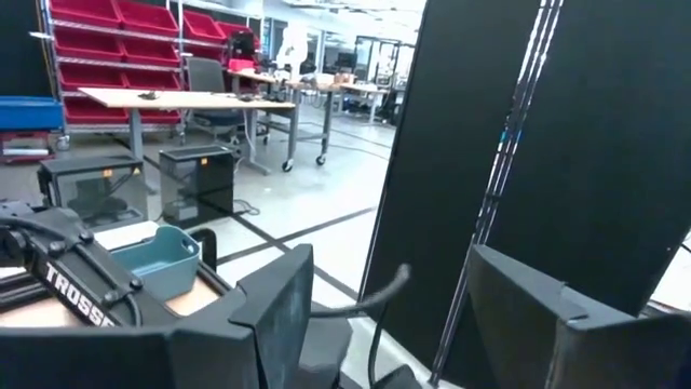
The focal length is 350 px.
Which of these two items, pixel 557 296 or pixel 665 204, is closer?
pixel 557 296

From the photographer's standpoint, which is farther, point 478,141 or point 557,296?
point 478,141

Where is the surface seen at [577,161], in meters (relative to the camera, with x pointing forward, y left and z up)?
(1.078, -0.716, 0.108)

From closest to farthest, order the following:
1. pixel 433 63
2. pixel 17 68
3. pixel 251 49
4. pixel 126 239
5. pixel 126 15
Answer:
1. pixel 126 239
2. pixel 433 63
3. pixel 17 68
4. pixel 126 15
5. pixel 251 49

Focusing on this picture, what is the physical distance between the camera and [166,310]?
29.6 centimetres

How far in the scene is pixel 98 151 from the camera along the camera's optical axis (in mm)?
3371

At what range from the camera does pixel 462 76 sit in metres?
1.287

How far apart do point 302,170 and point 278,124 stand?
0.762 m

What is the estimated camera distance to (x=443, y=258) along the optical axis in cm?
145.5

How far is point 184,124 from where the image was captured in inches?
153.57

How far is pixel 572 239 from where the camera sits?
1.136m

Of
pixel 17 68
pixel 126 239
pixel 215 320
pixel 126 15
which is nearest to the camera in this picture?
pixel 215 320

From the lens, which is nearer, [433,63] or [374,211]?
[433,63]

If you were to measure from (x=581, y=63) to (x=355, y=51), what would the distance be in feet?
15.150

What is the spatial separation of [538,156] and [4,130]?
3969mm

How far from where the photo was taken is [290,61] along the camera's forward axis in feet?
12.223

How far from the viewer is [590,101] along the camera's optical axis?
3.374 ft

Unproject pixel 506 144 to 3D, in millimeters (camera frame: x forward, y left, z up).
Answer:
(1194, -548, 179)

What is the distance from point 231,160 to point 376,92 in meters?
2.830

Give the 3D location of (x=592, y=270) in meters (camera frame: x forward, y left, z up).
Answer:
(1.135, -0.804, -0.244)

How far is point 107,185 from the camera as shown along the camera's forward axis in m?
2.069

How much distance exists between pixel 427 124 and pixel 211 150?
176.0cm
